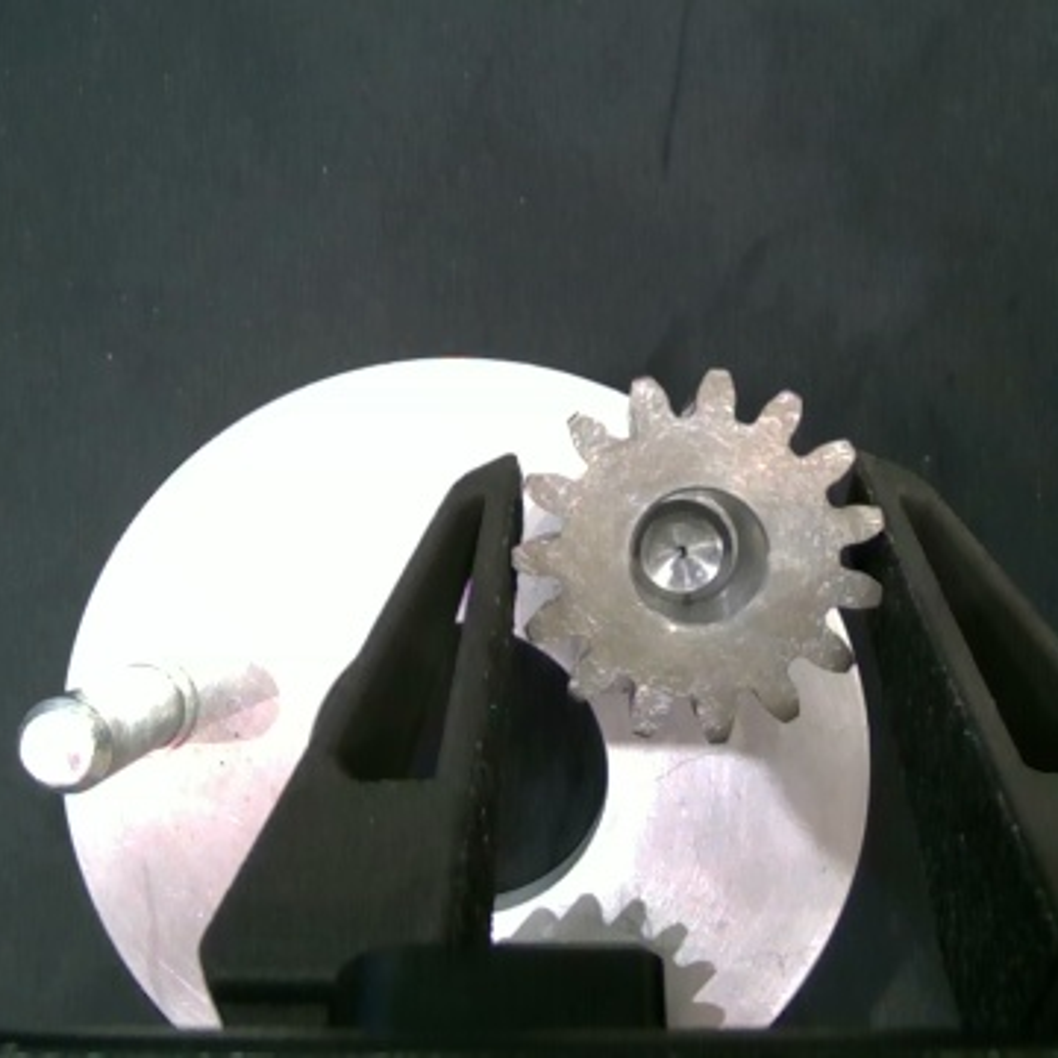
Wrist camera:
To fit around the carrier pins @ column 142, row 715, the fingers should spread 13 mm.
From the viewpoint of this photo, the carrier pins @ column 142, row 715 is 146 mm away.
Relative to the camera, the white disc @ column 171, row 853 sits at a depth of 166 mm.
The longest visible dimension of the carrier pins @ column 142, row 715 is 29 mm.
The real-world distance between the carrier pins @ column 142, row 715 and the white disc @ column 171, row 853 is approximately 35 mm.
